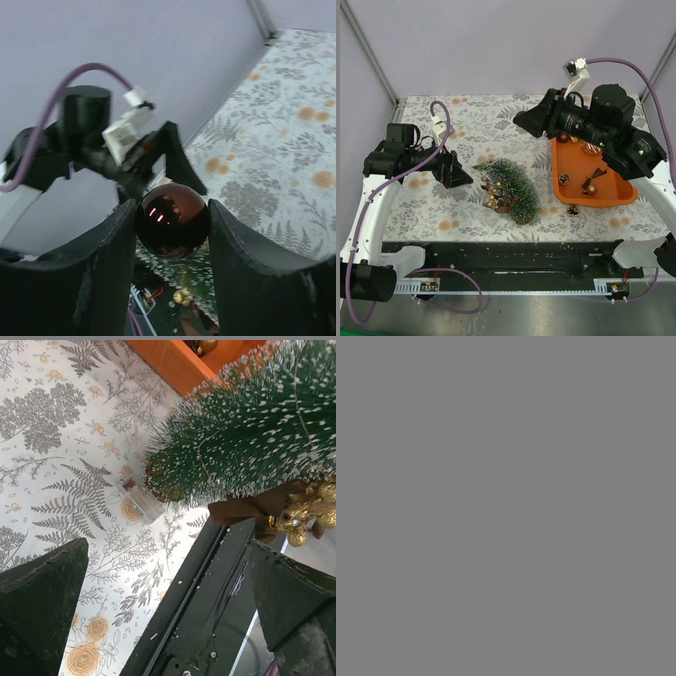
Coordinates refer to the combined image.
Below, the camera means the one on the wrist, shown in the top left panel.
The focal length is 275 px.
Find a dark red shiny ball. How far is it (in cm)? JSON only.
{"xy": [172, 217], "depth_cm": 12.2}
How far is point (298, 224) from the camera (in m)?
0.556
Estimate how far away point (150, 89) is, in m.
0.783
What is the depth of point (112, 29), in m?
0.656
